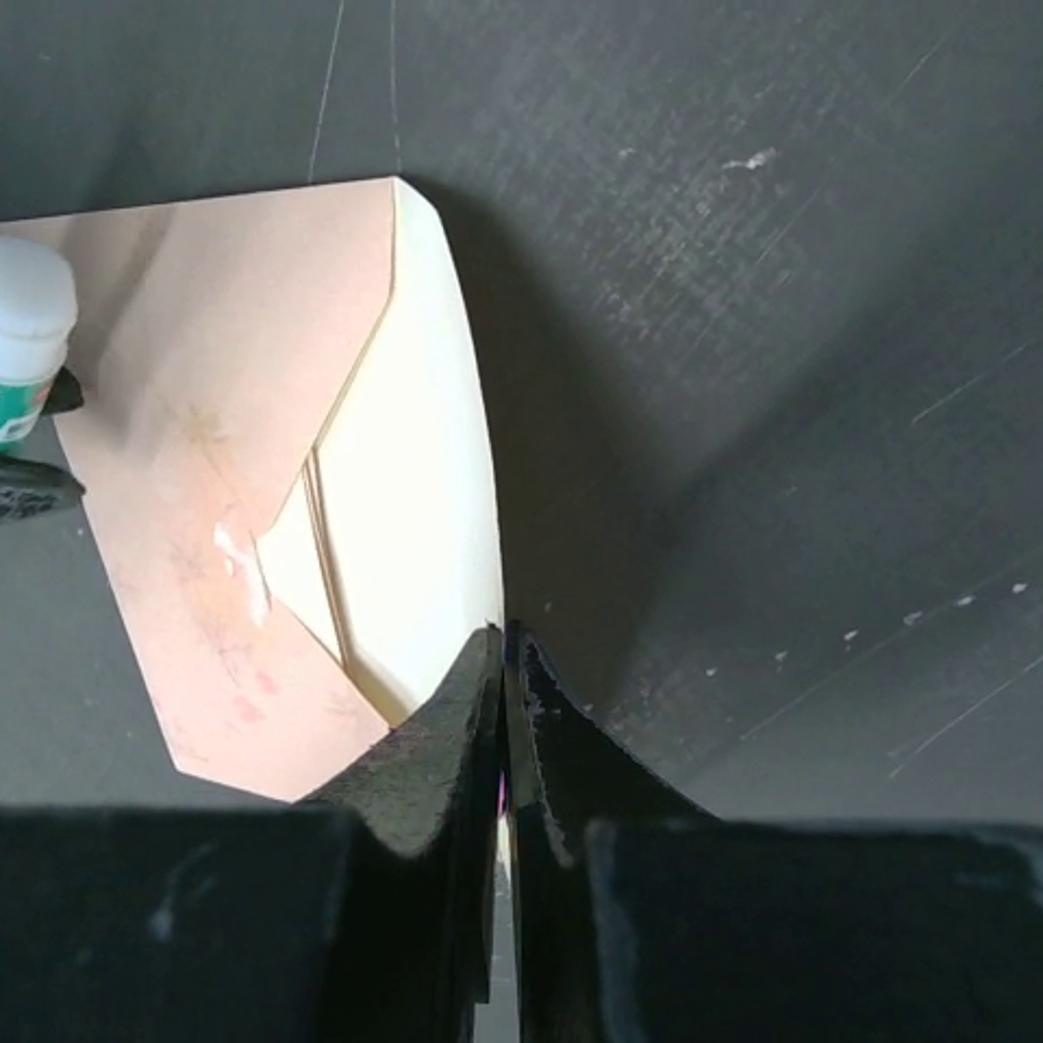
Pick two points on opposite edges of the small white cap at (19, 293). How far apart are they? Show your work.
Actual size ≈ 1.6 cm
Edges: (6, 335), (36, 244)
Size in pixels = sqrt((36 - 6)^2 + (335 - 244)^2) = 96 px
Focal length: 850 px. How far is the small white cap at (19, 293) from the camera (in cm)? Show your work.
Distance from the camera = focal length * actual size / size in pixels = 850 * 1.6 / 96 = 14.2 cm
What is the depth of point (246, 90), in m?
0.153
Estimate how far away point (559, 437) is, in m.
0.157
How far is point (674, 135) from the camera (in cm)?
12.7
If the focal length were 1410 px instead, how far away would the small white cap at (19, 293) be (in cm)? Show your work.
Distance from the camera = focal length * actual size / size in pixels = 1410 * 1.6 / 96 = 23.5 cm
